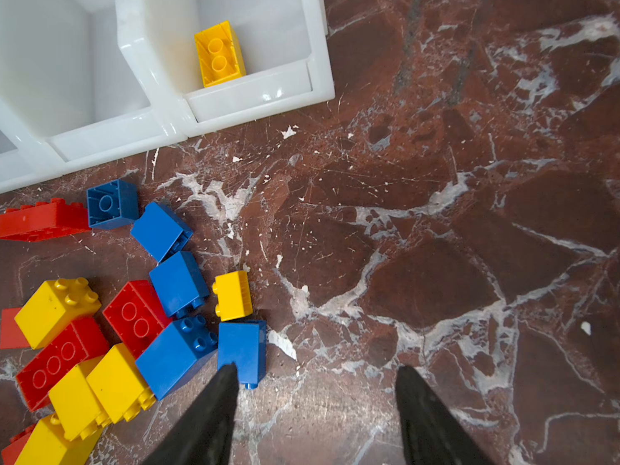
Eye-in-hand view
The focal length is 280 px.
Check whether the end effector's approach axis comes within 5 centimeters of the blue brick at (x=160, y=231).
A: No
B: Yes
A
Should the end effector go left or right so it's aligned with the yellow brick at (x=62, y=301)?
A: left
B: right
A
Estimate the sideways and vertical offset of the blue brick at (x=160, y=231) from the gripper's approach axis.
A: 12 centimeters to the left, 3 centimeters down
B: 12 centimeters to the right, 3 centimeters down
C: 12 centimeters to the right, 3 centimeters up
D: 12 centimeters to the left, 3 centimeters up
A
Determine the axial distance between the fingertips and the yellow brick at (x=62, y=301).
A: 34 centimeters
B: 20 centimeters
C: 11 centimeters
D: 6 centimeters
C
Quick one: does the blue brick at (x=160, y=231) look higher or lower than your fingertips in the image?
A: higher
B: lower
A
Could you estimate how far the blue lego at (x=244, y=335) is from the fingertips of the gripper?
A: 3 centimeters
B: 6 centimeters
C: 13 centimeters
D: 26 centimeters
C
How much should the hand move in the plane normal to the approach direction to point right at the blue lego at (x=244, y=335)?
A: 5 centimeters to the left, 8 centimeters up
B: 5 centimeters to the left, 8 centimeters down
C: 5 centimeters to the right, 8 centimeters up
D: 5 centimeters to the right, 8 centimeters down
B
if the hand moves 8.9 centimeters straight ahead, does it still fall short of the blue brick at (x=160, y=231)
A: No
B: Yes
B
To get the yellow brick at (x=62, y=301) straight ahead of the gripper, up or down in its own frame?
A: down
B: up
A
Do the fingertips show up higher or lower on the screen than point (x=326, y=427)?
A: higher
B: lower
A
